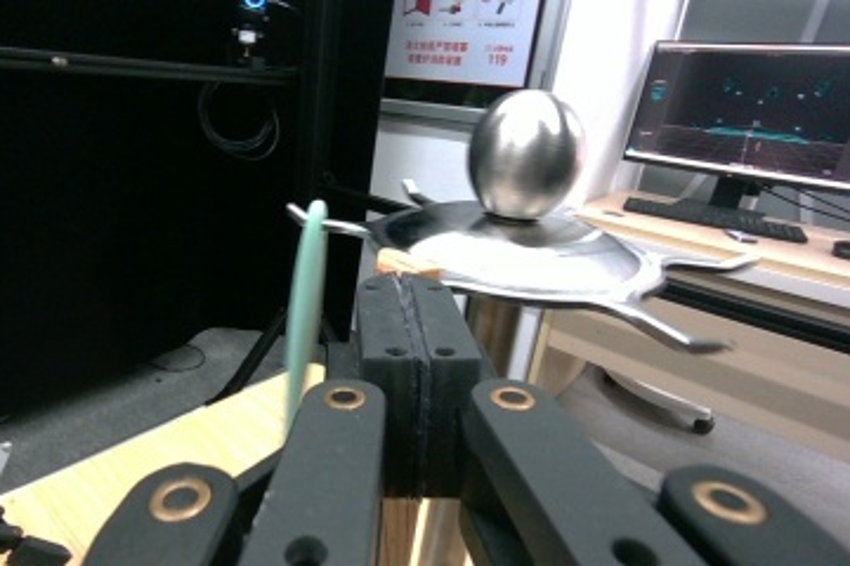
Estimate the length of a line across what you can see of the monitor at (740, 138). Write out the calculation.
True size ≈ 42.1 cm
Edges: (740, 45), (740, 196)
Apparent size = 196 − 45 = 151 px
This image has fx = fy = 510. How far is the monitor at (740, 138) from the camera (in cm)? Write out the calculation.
Distance from the camera = focal length × true size / apparent size = 510 × 42.1 / 151 = 142.2 cm
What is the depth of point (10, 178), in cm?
118.9
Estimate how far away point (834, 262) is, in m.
1.12
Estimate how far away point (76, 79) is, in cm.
121.7
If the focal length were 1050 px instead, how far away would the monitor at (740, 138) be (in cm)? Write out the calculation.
Distance from the camera = focal length × true size / apparent size = 1050 × 42.1 / 151 = 292.7 cm
